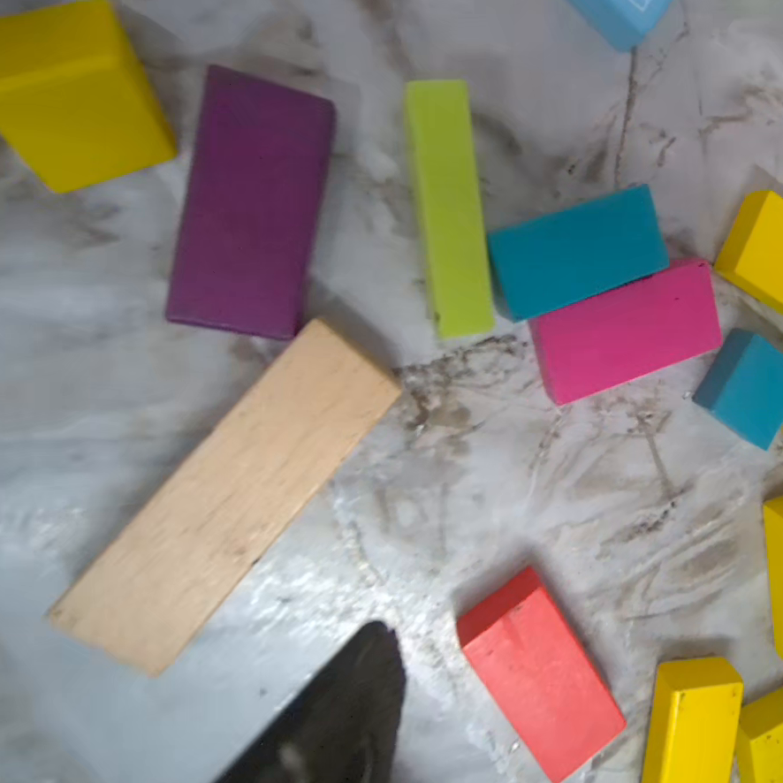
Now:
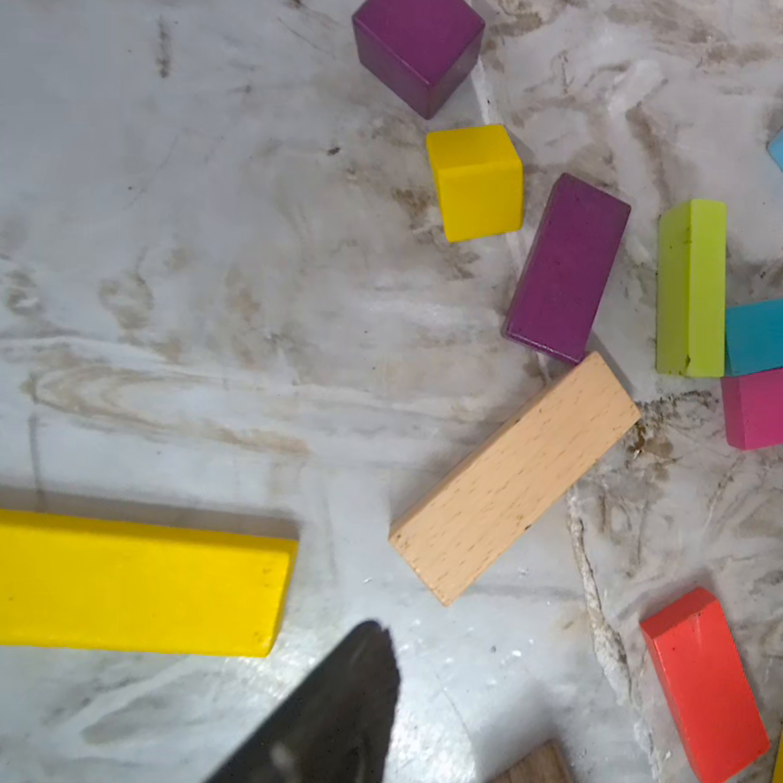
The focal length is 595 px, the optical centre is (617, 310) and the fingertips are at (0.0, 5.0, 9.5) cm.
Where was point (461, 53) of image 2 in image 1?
out of view
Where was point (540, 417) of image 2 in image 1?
[244, 422]
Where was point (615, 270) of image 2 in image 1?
[338, 197]
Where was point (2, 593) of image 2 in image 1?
out of view
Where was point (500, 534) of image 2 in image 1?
[216, 577]
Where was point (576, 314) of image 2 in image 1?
[273, 272]
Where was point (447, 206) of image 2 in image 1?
[18, 141]
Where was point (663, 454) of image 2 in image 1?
[458, 424]
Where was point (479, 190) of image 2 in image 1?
[63, 110]
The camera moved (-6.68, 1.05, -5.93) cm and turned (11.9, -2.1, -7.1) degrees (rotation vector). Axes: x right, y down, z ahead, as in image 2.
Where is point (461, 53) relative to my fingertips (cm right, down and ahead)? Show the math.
Match in image 1: out of view, so can't triangulate
Estimated depth ≈ 19.0 cm
Right of the camera ≈ -5.0 cm
Down from the camera ≈ -7.7 cm
From the fingertips = (right, down, depth) - fingertips = (-5.0, -7.7, 19.0) - (0.0, 5.0, 9.5) = (-5.0, -12.7, 9.5) cm
Between the fingers? no
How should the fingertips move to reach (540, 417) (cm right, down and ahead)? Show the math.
Match in image 1: (244, 422)
Lens distortion: small
Without the rotation = (244, 422) rotated by (-11.9, 2.1, 7.1) degrees = (236, 504)
Disparity in x = 236 - 540 = -304 px
Pixels from centre = 236 - 617 = -381 px
Depth = (focal length · move right - pixels from centre · move ahead) / disparity = (595 · (-6.68) - (-381) · (-5.93)) / (-304) = (-3974.6 - 2259.33) / (-304) = -6233.93 / (-304) = 20.5 cm
Right of the camera ≈ -2.7 cm
Down from the camera ≈ 3.4 cm
From the fingertips = (right, down, depth) - fingertips = (-2.7, 3.4, 20.5) - (0.0, 5.0, 9.5) = (-2.7, -1.6, 11.0) cm
Between the fingers? no
